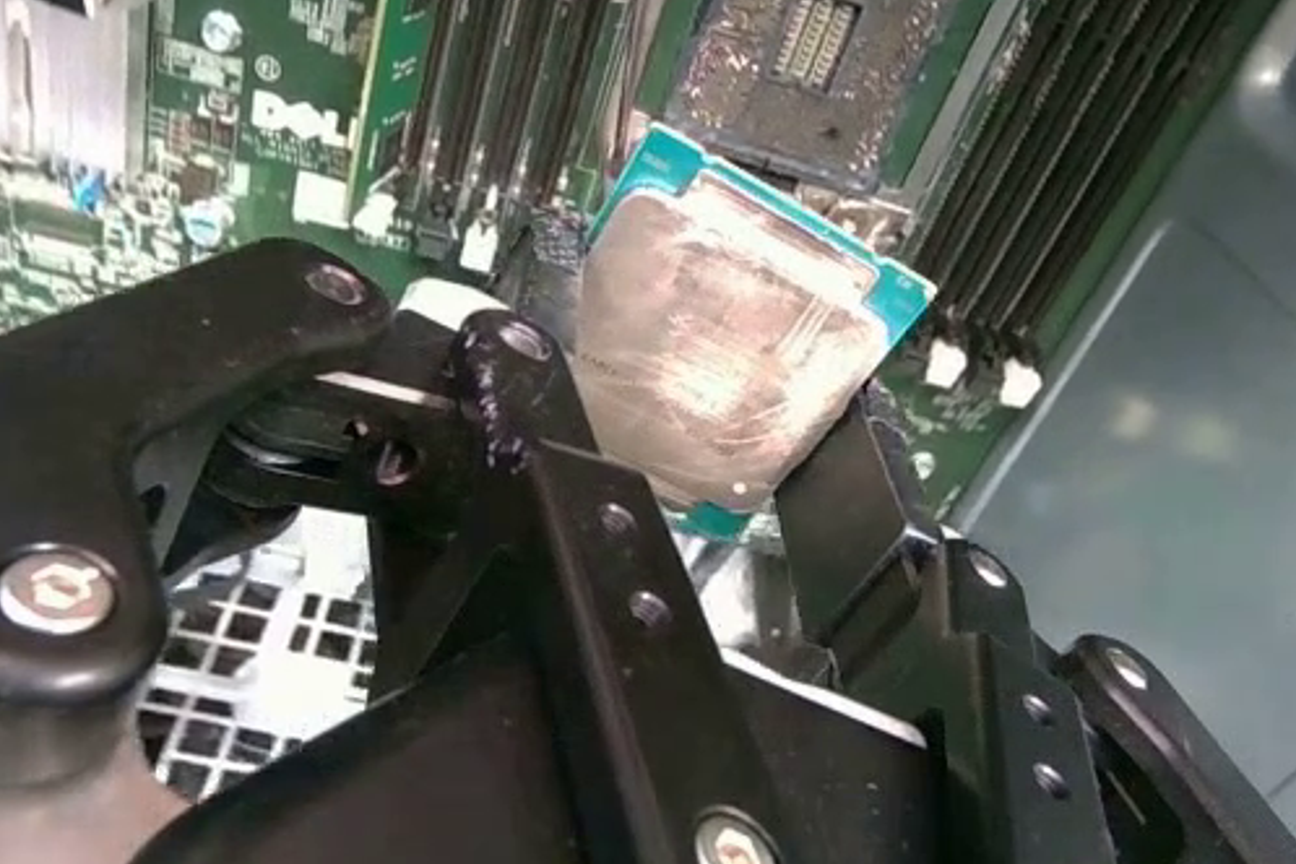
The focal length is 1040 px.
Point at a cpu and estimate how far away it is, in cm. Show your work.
Location: (735, 344)
Edges: (583, 261), (839, 415)
Apparent span = √((839 - 583)² + (415 - 261)²) = 299 px
Actual span ≈ 4.2 cm
Distance = focal length × actual span / apparent span = 1040 × 4.2 / 299 = 14.6 cm
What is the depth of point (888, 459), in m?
0.139
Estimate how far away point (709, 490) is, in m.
0.155
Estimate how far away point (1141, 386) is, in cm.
23.4
